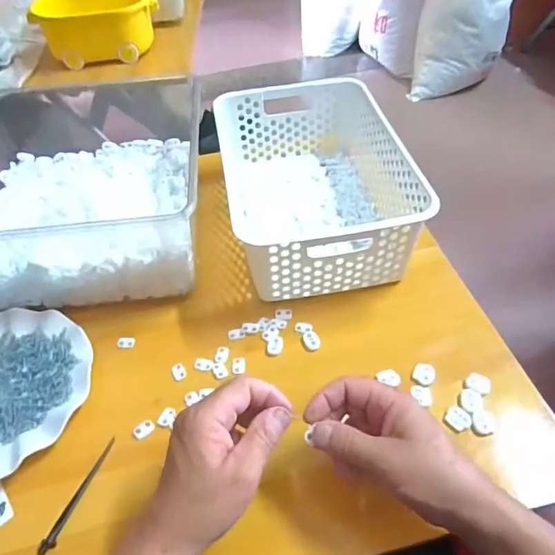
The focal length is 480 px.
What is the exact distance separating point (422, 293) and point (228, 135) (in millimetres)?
348

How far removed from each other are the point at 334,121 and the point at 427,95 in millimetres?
1277

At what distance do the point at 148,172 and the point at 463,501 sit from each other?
1.812 feet

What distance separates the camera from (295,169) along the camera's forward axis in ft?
2.321

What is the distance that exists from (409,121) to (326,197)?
4.616 feet

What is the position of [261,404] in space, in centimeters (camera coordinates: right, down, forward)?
(-1.2, 9.6, 35.7)

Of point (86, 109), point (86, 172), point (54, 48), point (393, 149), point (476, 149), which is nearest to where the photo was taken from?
point (393, 149)

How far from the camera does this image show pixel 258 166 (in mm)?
716

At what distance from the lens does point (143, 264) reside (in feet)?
1.617

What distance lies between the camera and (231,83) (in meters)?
2.035

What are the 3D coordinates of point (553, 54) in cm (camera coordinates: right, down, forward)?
(109.1, -88.3, 188.4)

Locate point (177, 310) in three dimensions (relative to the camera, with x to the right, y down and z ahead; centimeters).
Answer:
(-11.4, 3.8, 54.6)

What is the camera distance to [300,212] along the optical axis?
2.057 feet

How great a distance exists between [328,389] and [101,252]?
30.5 cm

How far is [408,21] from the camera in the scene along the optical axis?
1.789m

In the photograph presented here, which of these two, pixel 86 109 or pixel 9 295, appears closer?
pixel 9 295

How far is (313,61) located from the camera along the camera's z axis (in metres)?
2.127

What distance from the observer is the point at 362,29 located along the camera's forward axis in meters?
1.972

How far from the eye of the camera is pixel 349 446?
344 millimetres

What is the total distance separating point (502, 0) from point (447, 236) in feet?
2.764

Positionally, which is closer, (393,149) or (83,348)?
(83,348)

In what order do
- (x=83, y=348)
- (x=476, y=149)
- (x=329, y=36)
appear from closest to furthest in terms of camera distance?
(x=83, y=348), (x=476, y=149), (x=329, y=36)

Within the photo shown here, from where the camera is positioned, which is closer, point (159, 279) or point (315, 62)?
point (159, 279)
